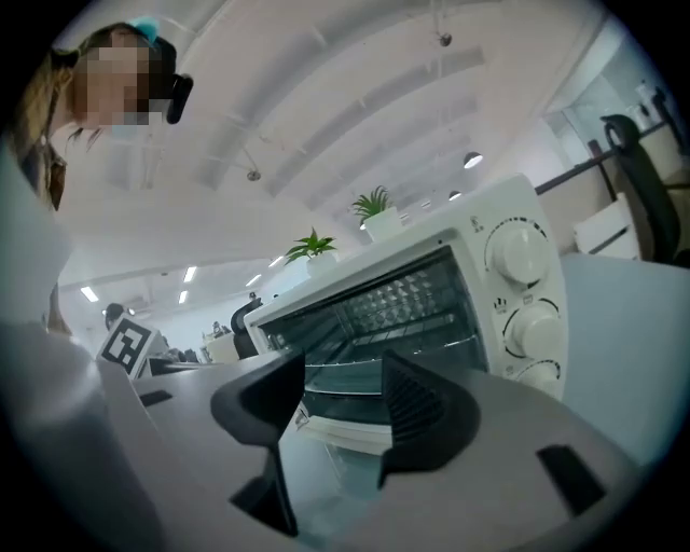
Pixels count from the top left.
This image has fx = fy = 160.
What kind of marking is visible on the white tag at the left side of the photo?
A black-and-white square fiducial pattern
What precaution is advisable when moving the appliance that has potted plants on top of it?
Remove the plants first
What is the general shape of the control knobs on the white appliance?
Round
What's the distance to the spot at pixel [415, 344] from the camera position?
0.32 meters
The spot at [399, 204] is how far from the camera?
4.94 meters
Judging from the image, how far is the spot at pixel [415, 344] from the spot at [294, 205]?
4.45 meters
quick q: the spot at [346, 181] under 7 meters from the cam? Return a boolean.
True
